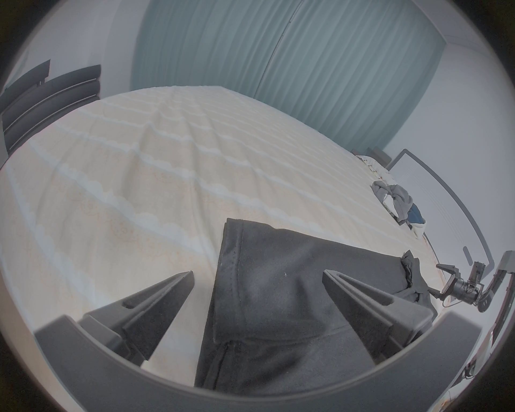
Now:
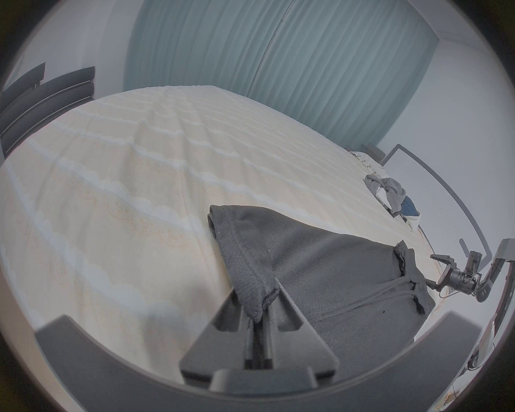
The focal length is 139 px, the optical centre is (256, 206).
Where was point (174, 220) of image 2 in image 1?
[186, 241]
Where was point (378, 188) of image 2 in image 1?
[385, 195]
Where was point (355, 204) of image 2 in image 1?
[364, 214]
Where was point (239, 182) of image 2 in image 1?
[252, 195]
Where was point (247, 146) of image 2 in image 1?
[258, 153]
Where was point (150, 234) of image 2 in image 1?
[162, 257]
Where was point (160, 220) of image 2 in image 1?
[172, 241]
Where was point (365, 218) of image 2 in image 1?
[373, 228]
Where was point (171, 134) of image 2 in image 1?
[179, 140]
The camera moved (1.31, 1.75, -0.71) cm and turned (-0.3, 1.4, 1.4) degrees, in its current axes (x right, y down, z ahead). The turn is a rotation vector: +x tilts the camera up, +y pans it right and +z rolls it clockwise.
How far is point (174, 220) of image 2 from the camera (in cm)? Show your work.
Same point in image 1: (186, 241)
Lens distortion: too large to triangulate
Depth ≈ 11.4 cm
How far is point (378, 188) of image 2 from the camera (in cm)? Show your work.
Same point in image 1: (385, 195)
Lens distortion: too large to triangulate
Depth ≈ 50.8 cm
